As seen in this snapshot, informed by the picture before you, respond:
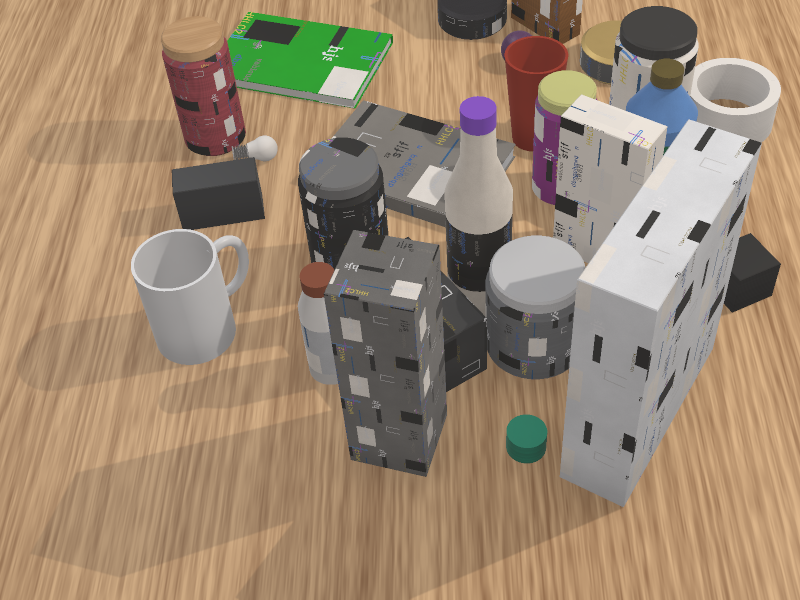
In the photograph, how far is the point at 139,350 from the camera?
3.496 feet

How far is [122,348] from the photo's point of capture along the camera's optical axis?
42.06 inches

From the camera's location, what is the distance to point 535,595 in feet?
2.873

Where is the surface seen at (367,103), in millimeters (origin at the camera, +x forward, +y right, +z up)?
(1264, -37, 222)

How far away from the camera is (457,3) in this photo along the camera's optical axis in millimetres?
1355

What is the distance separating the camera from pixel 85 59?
138.3 centimetres

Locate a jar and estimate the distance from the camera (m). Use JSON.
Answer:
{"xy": [532, 306], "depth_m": 0.940}

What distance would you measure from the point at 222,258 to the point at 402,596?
0.420m

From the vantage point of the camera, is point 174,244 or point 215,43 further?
point 215,43

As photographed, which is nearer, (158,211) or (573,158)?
(573,158)

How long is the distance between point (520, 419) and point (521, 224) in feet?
0.859

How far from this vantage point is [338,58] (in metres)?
1.332

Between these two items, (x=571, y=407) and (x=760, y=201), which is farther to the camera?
(x=760, y=201)

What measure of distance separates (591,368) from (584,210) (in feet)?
0.909

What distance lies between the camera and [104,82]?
1349 millimetres

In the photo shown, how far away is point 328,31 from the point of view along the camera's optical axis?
137.0cm

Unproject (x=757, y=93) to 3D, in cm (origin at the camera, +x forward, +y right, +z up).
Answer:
(123.0, 39.2, 22.7)

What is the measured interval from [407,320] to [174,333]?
0.301 meters
